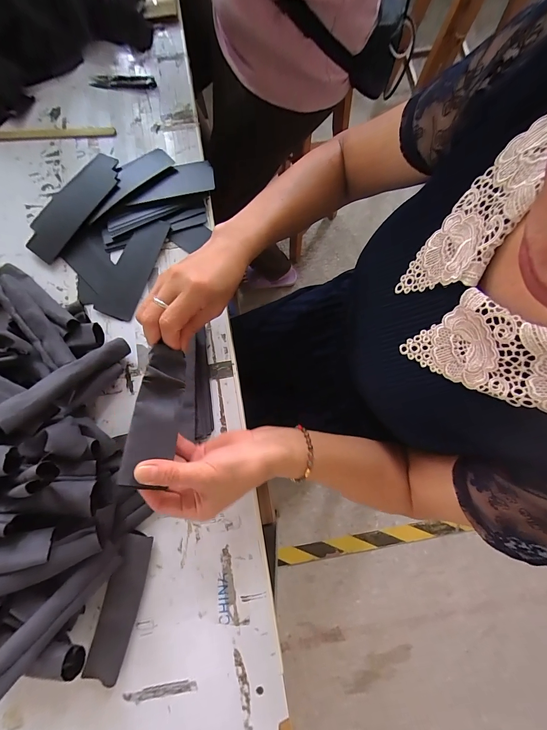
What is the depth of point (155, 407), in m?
0.285
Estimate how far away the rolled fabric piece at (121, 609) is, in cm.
34.5
